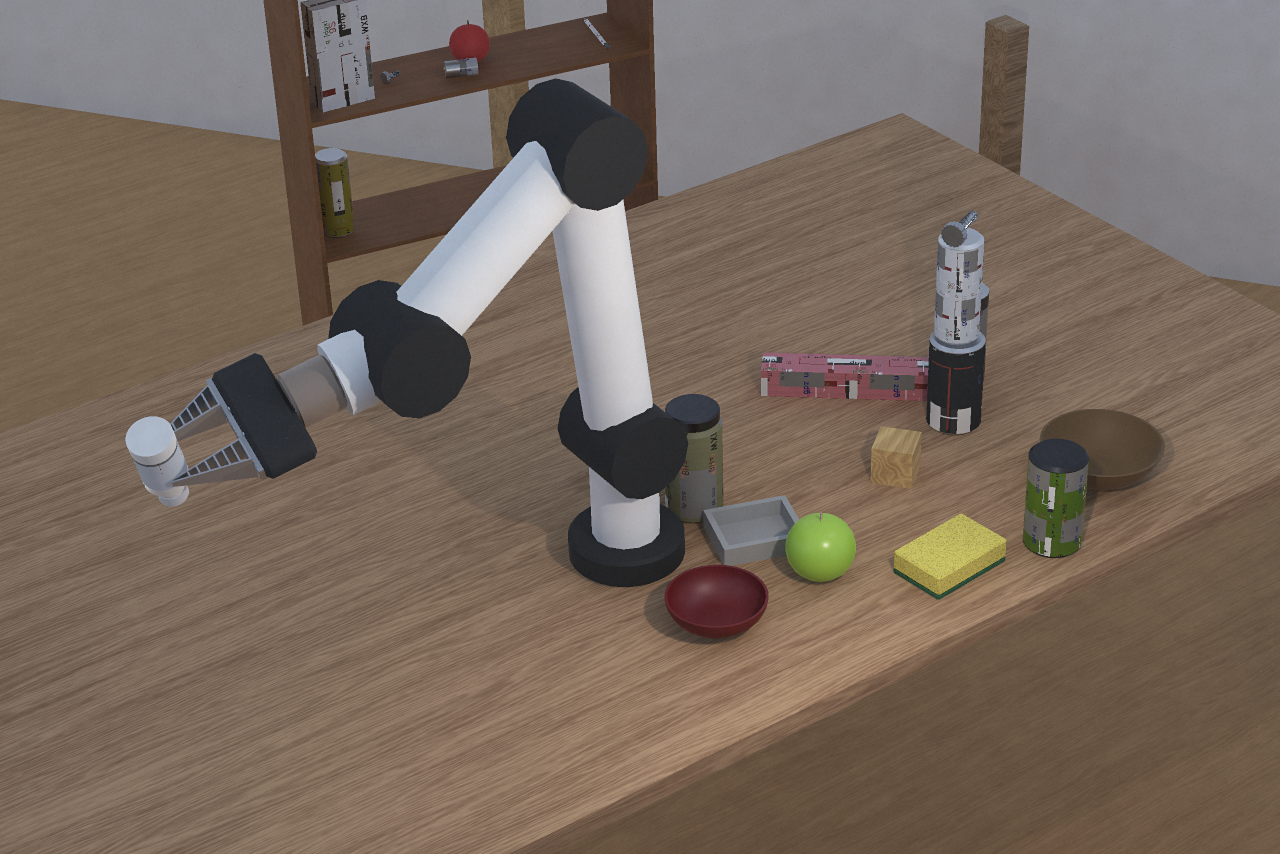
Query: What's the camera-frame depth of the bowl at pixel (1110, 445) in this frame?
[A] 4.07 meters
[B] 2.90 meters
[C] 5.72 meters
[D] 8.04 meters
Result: B
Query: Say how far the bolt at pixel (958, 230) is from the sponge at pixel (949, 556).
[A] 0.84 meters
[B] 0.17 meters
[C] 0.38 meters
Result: C
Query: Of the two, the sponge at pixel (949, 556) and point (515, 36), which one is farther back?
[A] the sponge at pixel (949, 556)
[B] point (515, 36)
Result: B
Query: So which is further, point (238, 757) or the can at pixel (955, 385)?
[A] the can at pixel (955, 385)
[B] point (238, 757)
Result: A
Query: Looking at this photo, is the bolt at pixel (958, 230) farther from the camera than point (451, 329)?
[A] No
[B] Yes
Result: B
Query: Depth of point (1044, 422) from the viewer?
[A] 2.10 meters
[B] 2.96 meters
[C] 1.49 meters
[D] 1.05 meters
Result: B
